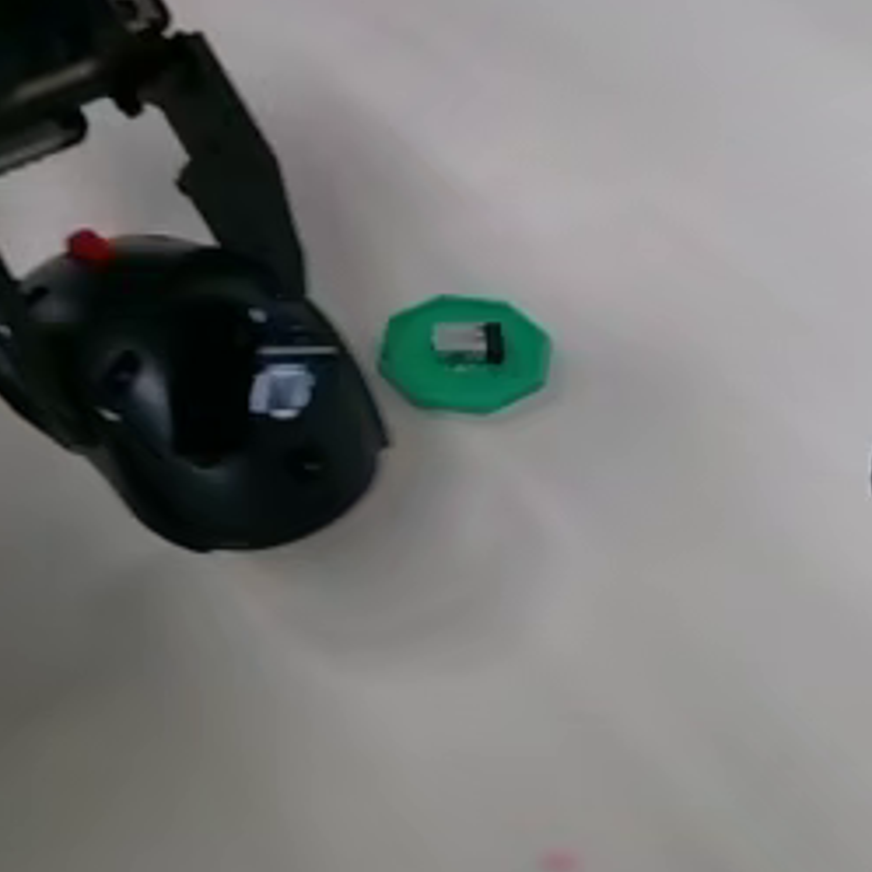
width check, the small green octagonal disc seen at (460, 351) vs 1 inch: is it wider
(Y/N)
Y
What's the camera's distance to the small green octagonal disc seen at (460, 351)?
The camera is 37.1 centimetres from the small green octagonal disc seen at (460, 351).
